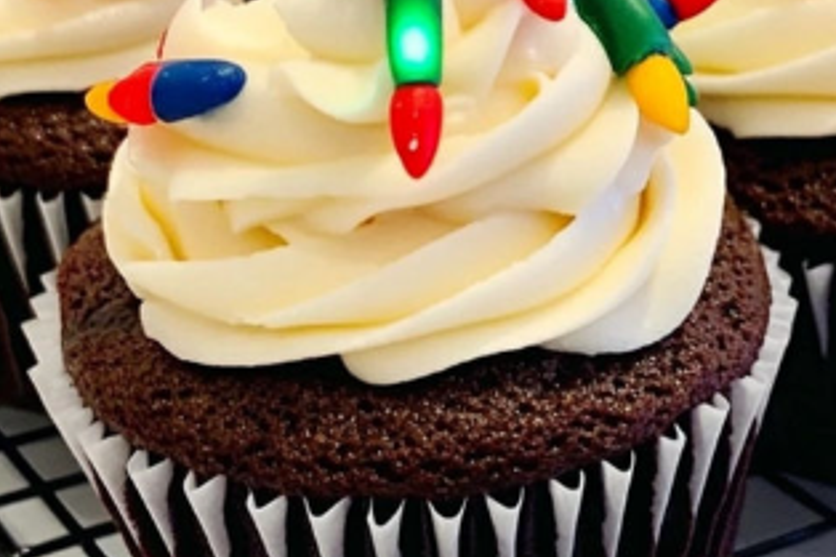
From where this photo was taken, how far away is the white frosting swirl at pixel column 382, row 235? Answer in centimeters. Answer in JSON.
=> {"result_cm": 27.5}
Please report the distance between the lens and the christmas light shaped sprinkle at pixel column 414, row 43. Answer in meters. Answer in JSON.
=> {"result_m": 0.268}
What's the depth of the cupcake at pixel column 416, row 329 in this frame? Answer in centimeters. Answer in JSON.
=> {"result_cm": 27.1}
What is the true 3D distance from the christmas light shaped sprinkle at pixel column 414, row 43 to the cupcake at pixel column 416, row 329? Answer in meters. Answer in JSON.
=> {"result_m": 0.026}
